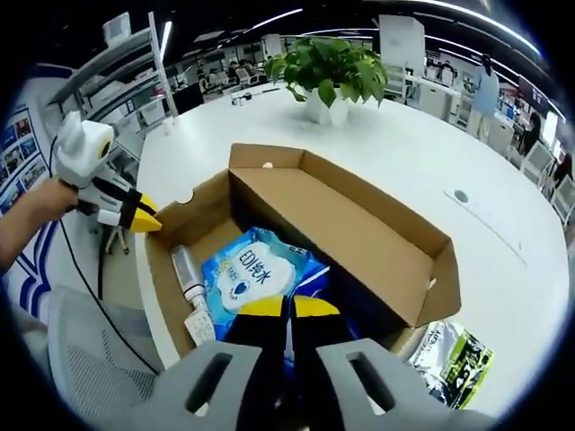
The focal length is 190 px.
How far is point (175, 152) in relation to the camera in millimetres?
597

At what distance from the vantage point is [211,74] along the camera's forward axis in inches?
173.21

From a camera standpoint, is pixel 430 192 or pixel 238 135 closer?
pixel 430 192

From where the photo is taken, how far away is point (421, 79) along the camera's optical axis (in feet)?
6.274

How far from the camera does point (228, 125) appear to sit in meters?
0.678

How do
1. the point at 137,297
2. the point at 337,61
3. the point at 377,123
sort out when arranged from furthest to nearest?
1. the point at 137,297
2. the point at 377,123
3. the point at 337,61

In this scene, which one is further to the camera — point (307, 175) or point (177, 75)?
point (177, 75)

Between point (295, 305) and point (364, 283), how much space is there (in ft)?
0.219

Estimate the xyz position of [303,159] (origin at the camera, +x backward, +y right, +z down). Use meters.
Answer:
(-0.350, 0.028, -0.100)

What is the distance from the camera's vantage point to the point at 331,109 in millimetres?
506

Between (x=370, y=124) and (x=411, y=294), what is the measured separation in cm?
56.9

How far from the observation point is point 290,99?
0.847 meters

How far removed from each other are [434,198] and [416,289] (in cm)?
24.5

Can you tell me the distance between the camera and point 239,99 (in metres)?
0.924

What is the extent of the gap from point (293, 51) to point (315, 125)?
251mm

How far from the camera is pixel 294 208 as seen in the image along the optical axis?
20.9cm

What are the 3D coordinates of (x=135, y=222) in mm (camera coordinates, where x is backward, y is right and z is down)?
(-180, -191, 13)

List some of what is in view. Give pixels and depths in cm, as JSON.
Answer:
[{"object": "open shoe box", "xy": [359, 239], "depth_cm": 19.0}, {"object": "wet wipes pack", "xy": [252, 274], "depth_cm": 14.8}]
